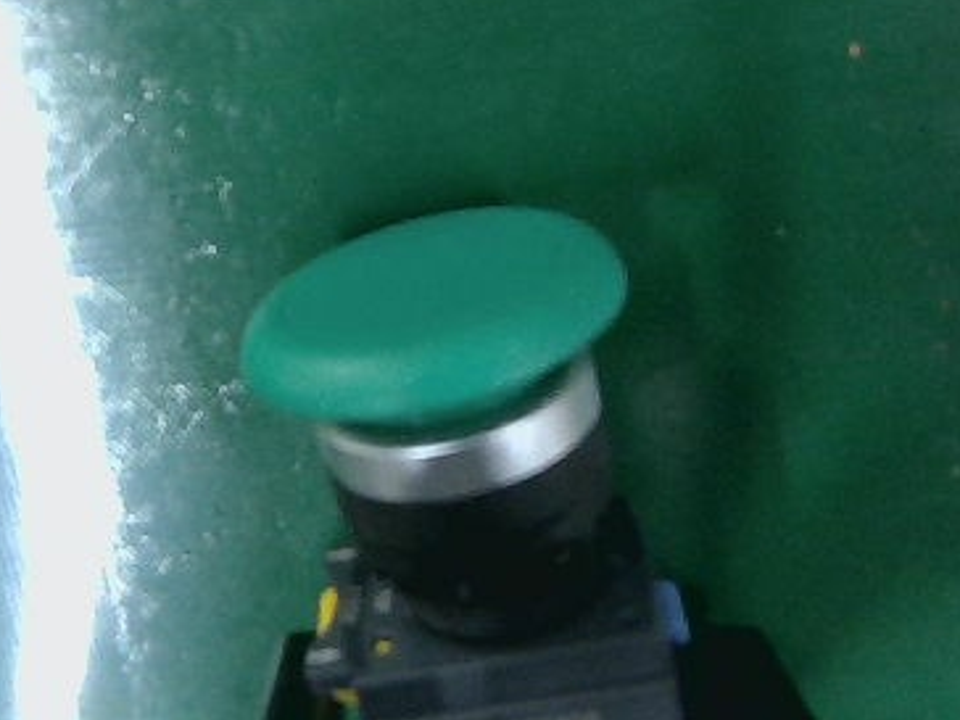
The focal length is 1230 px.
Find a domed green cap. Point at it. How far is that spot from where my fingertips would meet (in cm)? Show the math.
Where the fingertips would meet: at (517, 700), depth ≈ 16.0 cm
Domed green cap: at (431, 323), depth ≈ 11.4 cm
Ahead = object depth − fingertip depth = 11.4 − 16.0 = -4.6 cm
Right of the fingertips ≈ -1.1 cm
Down from the fingertips ≈ -5.2 cm
Distance = √(ahead² + right² + down²) = √((-4.6)² + (-1.1)² + (-5.2)²) = 7.0 cm
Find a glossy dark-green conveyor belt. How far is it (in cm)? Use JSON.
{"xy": [876, 22], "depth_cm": 12.6}
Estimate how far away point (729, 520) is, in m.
0.147
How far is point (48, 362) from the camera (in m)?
0.145
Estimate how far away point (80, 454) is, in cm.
14.9
